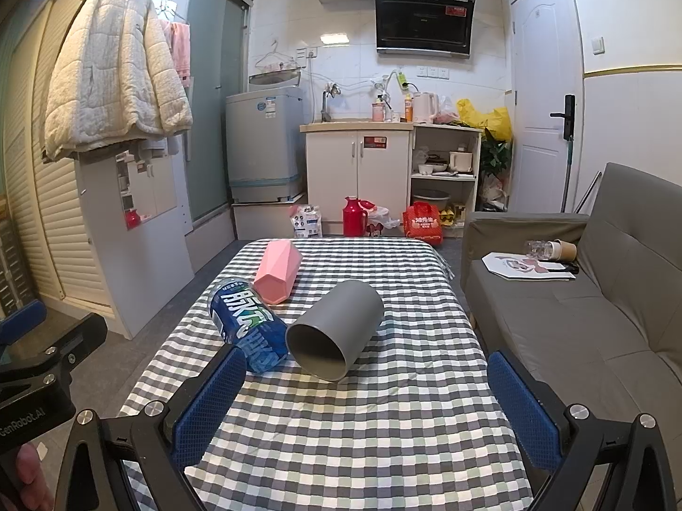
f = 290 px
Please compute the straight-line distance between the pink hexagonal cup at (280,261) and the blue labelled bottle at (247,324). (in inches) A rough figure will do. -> About 6in, straight-line.
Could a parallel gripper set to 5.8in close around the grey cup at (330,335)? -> yes
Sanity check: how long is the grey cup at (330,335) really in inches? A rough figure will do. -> 4in.
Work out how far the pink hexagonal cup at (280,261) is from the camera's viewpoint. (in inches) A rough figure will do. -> It's about 16in away.
